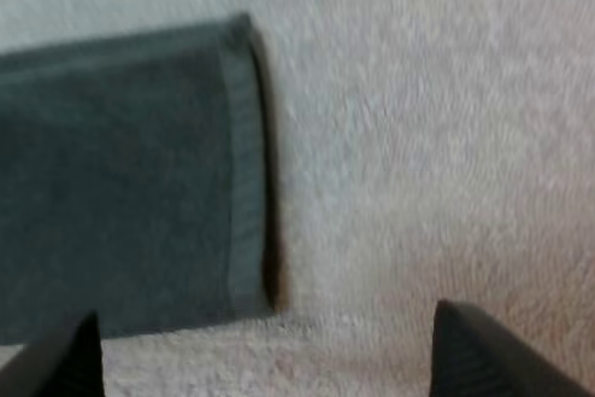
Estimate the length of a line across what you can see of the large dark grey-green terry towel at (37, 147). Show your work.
Physical size ≈ 14.5 cm
Opposite edges: (26, 50), (58, 318)
Apparent size = √((58 − 26)² + (318 − 50)²) = 270 px
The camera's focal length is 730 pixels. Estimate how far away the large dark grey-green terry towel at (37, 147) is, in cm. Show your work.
Distance = focal length × physical size ÷ apparent size = 730 × 14.5 ÷ 270 = 39.2 cm
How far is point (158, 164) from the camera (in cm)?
35.1
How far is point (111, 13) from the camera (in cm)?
38.9
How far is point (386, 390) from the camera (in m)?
0.298
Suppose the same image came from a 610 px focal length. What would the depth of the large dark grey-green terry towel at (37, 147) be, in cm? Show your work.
Distance = focal length × physical size ÷ apparent size = 610 × 14.5 ÷ 270 = 32.8 cm
